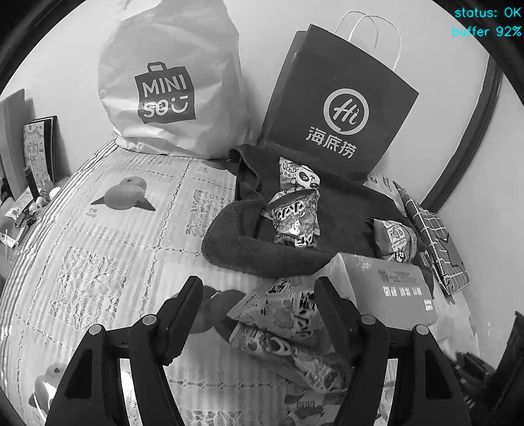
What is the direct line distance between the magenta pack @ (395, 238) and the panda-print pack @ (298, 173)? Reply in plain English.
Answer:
163 mm
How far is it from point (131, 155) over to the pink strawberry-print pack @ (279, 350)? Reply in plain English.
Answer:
Roughly 335 mm.
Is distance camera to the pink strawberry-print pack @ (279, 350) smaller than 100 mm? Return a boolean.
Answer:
False
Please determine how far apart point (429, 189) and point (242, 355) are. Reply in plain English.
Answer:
That's roughly 807 mm.
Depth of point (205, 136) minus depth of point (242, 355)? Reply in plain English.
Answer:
Point (205, 136) sits 132 mm further back.
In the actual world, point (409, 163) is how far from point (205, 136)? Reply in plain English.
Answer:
Close to 583 mm.
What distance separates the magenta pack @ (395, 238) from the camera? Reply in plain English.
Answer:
233 mm.
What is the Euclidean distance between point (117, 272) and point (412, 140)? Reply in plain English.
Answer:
About 703 mm apart.
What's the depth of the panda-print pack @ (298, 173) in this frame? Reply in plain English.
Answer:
Looks like 241 mm.
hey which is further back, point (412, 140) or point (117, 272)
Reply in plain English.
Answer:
Point (412, 140) is the farther one.
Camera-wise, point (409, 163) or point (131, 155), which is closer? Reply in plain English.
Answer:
Point (131, 155) is closer to the camera.
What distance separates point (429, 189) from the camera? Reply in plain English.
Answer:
It's roughly 542 mm from the lens.
